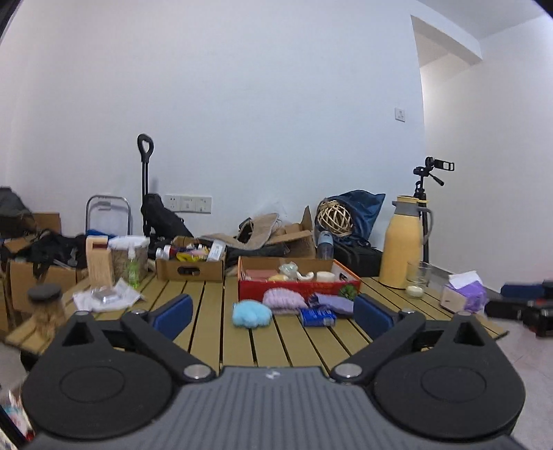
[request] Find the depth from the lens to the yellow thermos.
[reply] Looks like 745 mm.
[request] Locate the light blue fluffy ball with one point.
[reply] x=251, y=313
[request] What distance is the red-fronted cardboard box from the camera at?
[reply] I'd say 618 mm.
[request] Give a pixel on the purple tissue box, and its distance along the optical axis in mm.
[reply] x=463, y=296, 530 mm
